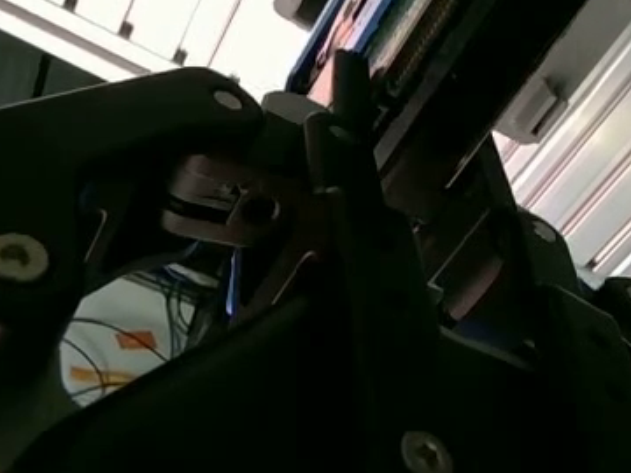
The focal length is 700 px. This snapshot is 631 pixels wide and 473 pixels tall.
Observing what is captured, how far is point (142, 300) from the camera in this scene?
153.6 cm

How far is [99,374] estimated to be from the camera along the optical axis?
66.49 inches

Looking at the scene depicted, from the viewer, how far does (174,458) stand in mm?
66

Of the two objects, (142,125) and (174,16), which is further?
(174,16)

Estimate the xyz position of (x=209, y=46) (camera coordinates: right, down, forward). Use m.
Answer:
(-0.072, -0.130, 0.469)

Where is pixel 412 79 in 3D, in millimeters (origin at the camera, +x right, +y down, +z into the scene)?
(19, -30, 131)

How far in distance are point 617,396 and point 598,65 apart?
41.8 cm

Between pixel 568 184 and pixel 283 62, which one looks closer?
pixel 283 62

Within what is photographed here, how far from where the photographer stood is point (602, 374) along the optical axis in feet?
0.29

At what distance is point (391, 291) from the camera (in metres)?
0.09

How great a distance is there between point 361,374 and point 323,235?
0.085 ft

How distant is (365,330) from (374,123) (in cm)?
5.8

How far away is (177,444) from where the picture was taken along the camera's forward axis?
68mm

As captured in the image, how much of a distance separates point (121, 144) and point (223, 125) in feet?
0.06

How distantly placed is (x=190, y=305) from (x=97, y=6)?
3.653 feet

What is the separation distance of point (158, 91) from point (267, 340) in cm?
4.4

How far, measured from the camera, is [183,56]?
47.6 centimetres

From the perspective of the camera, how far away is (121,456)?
0.07m

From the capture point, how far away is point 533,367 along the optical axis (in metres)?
0.10

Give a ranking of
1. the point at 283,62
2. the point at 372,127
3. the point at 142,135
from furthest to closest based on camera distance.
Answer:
1. the point at 283,62
2. the point at 372,127
3. the point at 142,135

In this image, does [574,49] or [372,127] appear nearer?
[372,127]

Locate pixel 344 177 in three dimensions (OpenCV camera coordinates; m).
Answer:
(0.004, -0.009, 0.105)

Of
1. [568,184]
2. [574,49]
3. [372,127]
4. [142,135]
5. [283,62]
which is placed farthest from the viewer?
[568,184]
